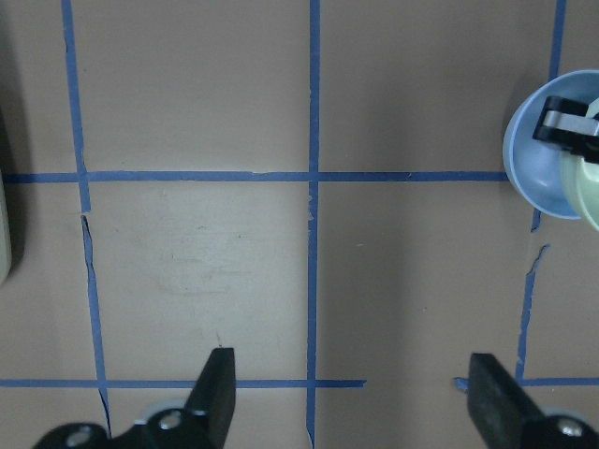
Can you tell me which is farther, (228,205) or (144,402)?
(144,402)

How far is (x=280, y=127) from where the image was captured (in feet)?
1.443

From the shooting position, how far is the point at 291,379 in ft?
1.635

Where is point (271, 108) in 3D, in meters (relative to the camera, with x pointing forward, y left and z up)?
(0.436, 0.030, 0.118)

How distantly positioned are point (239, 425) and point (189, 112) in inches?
14.11

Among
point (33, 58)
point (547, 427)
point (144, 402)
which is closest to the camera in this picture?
point (547, 427)

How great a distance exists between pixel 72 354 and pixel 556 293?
54.6 centimetres

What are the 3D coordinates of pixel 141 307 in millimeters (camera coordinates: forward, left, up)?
(479, 177, -89)

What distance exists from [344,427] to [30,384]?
368 mm

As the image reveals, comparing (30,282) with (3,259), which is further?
(30,282)

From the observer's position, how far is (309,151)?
0.445 metres

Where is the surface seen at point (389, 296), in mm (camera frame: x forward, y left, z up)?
(478, -97, -78)

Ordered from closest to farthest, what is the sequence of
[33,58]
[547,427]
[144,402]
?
1. [547,427]
2. [33,58]
3. [144,402]

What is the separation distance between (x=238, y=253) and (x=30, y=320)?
0.247 metres

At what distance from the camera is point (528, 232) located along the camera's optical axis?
46.4cm

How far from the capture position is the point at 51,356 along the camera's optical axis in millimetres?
492

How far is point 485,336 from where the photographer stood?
48.8cm

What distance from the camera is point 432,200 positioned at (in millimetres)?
456

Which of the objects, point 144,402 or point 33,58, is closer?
point 33,58

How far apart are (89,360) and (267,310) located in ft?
0.697

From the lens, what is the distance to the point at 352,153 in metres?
0.446

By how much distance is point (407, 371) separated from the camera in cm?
49.7

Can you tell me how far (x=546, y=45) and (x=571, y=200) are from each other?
161 millimetres
